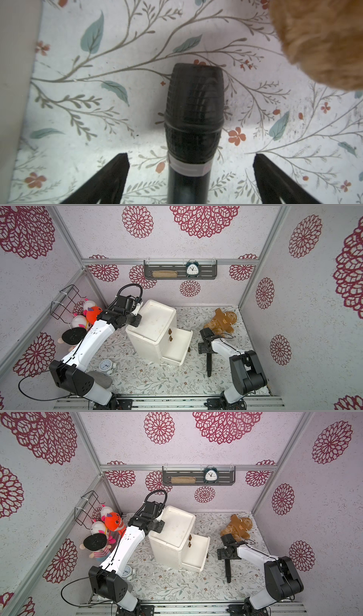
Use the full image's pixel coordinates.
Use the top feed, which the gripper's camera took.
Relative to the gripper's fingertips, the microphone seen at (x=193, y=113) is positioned 0 cm right, 4 cm up and 1 cm forward.
